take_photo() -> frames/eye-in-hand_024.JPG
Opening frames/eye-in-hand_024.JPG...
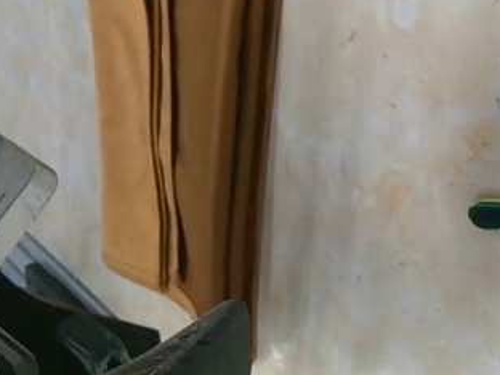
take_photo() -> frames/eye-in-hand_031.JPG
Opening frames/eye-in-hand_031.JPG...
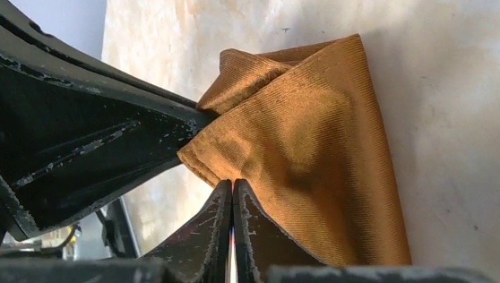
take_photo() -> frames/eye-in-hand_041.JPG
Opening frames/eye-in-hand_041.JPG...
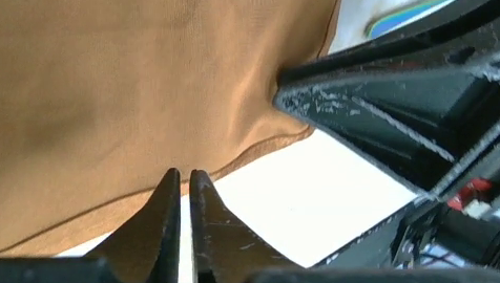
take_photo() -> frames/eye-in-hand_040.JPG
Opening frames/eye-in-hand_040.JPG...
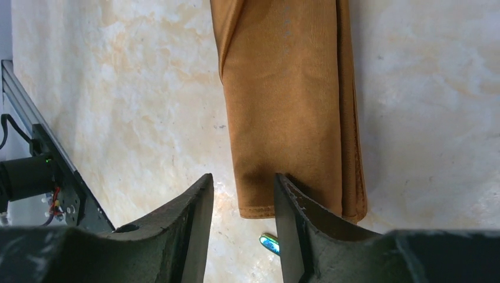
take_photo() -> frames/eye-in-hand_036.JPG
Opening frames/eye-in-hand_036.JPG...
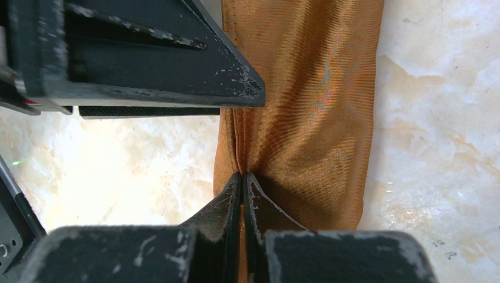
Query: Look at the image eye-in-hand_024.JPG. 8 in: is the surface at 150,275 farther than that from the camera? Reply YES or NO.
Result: YES
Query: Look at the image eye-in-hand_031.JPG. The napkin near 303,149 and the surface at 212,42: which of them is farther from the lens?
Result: The surface at 212,42 is deeper.
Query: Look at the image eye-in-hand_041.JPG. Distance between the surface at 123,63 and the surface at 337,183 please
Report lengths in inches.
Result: It comes to 8.6 in.
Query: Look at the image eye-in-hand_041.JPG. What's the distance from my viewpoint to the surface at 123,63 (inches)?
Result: 6.1 in, roughly.
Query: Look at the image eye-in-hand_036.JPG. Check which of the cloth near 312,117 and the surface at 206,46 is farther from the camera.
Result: The farther one is the cloth near 312,117.
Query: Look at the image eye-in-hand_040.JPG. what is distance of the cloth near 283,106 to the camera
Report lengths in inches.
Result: Roughly 5.7 in from the viewpoint.
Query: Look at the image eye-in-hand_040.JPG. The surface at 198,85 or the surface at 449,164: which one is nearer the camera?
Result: The surface at 449,164, by the look of it.
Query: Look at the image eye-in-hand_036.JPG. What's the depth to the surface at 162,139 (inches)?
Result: Around 7.0 in.
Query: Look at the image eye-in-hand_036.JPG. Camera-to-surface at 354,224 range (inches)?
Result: The surface at 354,224 sits about 5.2 in away.
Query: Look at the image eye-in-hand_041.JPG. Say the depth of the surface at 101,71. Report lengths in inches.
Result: Maybe 5.9 in.
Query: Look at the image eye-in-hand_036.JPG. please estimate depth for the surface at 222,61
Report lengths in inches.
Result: Approximately 4.3 in.
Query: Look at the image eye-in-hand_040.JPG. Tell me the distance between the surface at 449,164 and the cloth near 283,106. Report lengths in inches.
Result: Roughly 3.3 in.
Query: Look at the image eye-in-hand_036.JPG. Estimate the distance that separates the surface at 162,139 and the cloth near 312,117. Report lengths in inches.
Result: Around 4.1 in, point to point.
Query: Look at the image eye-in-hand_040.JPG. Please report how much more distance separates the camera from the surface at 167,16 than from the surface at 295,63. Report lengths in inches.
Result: 2.9 in behind.
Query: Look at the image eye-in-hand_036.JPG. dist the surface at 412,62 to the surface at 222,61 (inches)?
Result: The distance is about 3.5 in.
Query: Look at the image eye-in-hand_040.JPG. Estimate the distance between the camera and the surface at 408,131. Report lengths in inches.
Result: Depth: 4.8 in.
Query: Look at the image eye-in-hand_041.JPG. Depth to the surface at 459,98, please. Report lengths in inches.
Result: The depth is 7.4 in.
